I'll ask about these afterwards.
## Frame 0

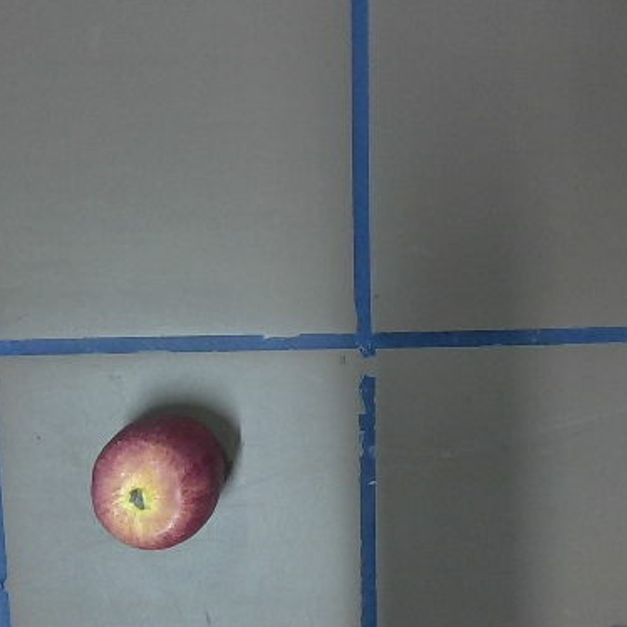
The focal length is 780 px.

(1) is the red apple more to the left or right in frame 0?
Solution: left
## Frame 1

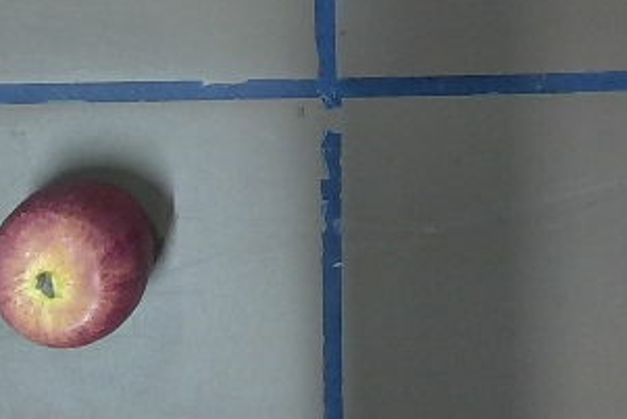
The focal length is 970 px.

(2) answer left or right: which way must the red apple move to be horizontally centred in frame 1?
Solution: right
